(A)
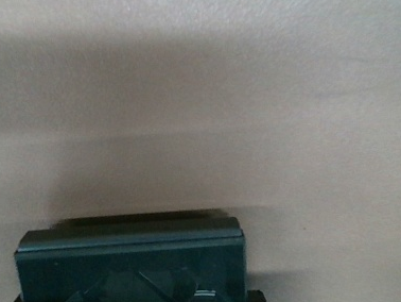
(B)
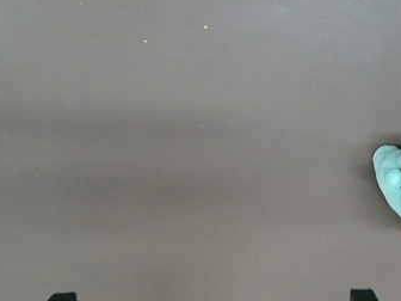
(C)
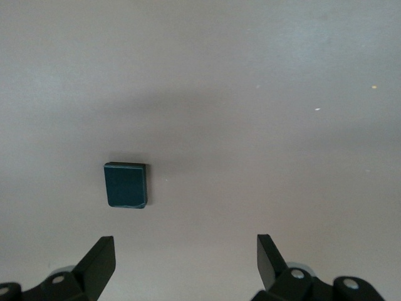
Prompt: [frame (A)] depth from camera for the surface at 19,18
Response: About 12.1 cm.

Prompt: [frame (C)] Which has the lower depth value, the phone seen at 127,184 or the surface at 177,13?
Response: Closer: the surface at 177,13

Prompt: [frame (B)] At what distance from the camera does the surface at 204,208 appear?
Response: 67.1 cm.

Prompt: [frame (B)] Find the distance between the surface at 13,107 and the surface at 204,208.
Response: Around 30.2 cm, point to point.

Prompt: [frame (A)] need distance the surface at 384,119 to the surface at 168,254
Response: That's roughly 8.4 cm.

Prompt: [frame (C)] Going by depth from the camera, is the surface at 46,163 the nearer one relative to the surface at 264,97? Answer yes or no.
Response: no

